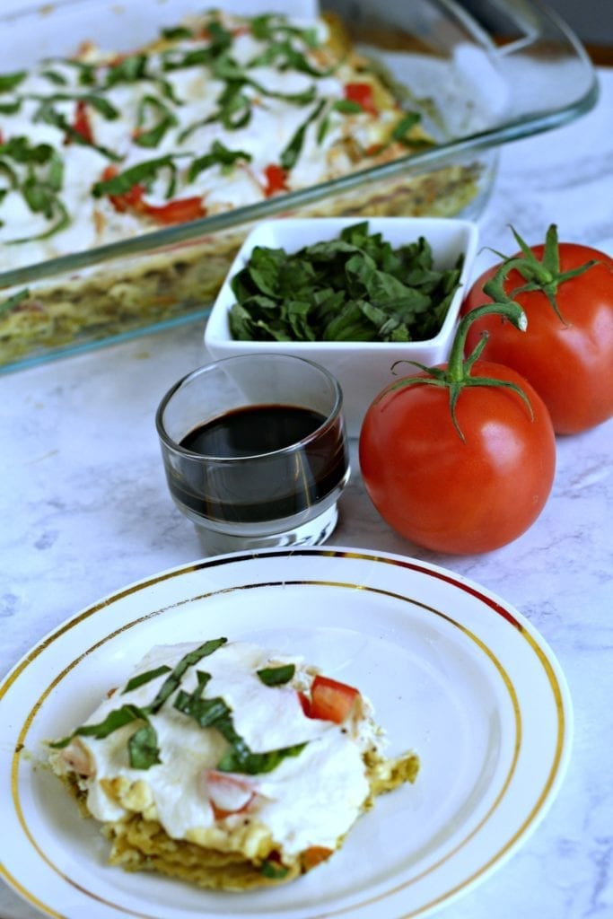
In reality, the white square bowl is 98 mm wide.
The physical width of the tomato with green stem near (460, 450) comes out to 62 mm.
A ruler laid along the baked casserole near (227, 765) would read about 98 mm.
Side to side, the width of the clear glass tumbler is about 63 mm.
